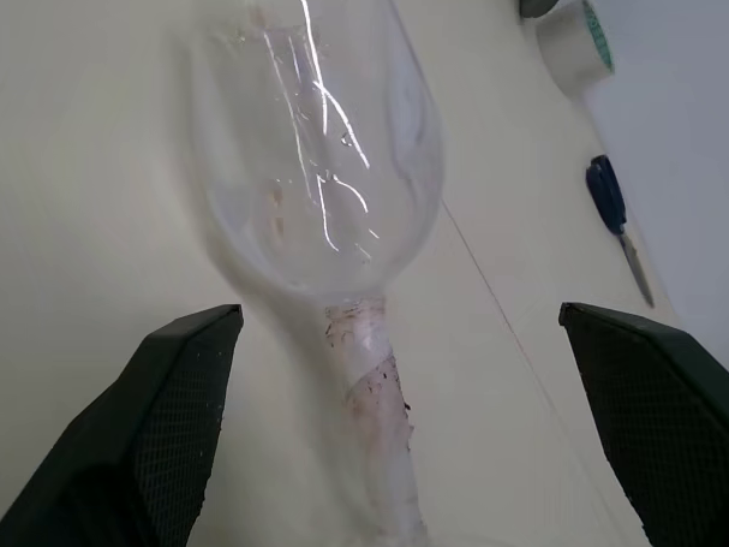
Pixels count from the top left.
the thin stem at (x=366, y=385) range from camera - 0.140 metres.
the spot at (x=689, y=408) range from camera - 0.065 metres.
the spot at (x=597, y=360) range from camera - 0.089 metres.
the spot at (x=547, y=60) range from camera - 0.599 metres.
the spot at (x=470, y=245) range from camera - 0.286 metres.
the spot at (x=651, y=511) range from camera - 0.074 metres.
